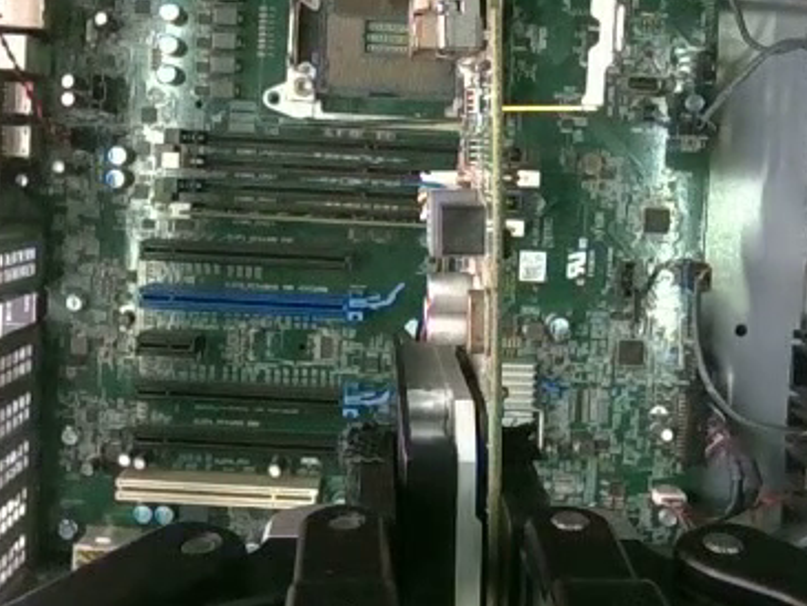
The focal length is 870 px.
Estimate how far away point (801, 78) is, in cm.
38.8
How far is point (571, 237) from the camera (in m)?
0.377
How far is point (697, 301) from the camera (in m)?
0.375
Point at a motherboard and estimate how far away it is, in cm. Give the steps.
Position in the image: (266, 220)
Edge pixels: (30, 185), (702, 206)
Span in pixels = √((702 − 30)² + (206 − 185)²) = 672 px
Physical span ≈ 29.1 cm
Depth = focal length × physical span / span in pixels = 870 × 29.1 / 672 = 37.7 cm
